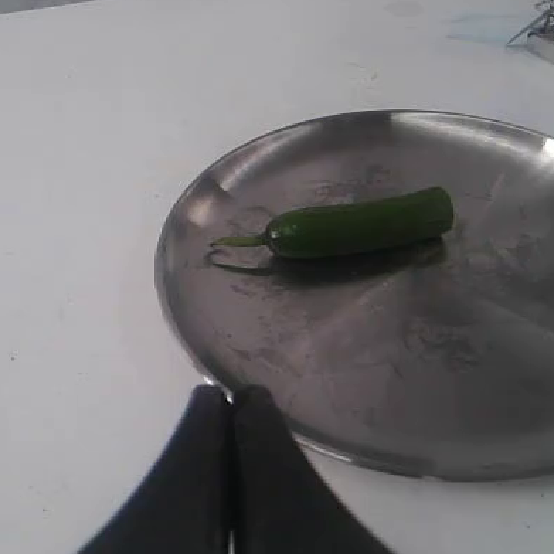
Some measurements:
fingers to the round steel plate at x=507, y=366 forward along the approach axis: 16.6 cm.
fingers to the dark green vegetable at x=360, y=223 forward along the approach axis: 24.0 cm.
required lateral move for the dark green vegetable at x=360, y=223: Right.
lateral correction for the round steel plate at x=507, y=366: Right.
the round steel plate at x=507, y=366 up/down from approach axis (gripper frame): Down 8.2 cm.
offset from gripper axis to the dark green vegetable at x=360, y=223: Right 7.0 cm and down 4.1 cm.
